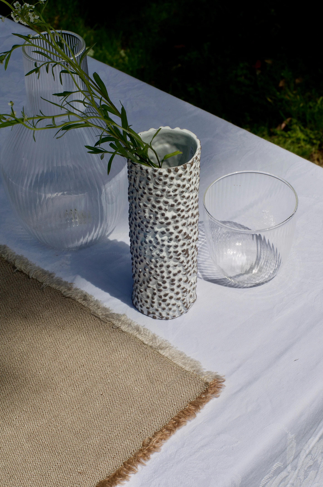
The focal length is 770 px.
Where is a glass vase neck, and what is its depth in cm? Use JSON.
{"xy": [51, 77], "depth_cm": 71.0}
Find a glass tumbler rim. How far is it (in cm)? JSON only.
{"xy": [244, 230], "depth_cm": 70.0}
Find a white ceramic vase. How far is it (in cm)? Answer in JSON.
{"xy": [166, 224], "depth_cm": 68.3}
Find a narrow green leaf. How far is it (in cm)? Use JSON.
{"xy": [101, 86], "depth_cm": 63.7}
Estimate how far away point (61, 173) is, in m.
0.74
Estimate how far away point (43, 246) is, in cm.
83.0
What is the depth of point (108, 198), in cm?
77.5
